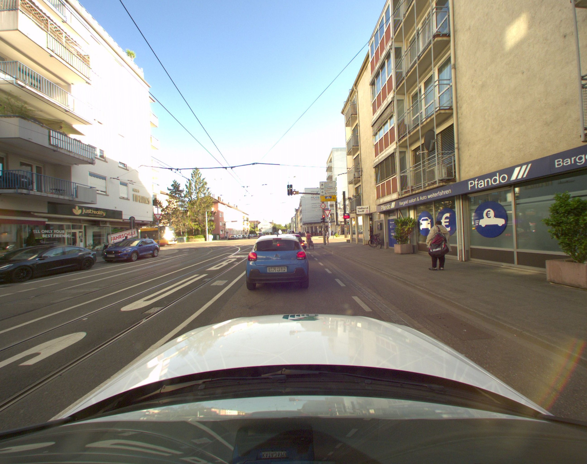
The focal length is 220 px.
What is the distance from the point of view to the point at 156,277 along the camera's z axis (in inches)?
325

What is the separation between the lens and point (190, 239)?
57964 mm

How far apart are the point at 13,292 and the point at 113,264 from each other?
7.64 m

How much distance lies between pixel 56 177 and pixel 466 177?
946 inches

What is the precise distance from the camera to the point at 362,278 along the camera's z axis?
7110 millimetres

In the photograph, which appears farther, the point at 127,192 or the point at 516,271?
the point at 127,192

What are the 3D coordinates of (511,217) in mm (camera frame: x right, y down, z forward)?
(6293, -380, 6461)

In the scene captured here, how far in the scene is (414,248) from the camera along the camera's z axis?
11.5m

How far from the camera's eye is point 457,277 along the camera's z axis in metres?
5.86

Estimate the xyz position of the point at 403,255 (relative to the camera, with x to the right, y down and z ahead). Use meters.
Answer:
(5.09, 1.19, 10.55)

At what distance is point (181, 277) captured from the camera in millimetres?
7982

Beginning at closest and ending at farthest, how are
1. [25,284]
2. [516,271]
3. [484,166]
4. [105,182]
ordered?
[516,271]
[484,166]
[25,284]
[105,182]

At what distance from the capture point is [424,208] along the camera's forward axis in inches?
451

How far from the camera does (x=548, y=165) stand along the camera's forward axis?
5084 mm

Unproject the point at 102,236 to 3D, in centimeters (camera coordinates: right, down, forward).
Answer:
(-1749, 49, 1967)

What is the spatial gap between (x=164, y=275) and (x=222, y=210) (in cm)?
6942

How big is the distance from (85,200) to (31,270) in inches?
274

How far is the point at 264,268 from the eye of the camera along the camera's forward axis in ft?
18.5

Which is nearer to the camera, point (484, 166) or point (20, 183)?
point (484, 166)

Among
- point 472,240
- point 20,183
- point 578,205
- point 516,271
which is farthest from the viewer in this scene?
point 20,183

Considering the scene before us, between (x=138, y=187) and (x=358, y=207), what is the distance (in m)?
21.5

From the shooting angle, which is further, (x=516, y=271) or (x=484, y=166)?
(x=484, y=166)

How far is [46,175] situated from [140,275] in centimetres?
1324
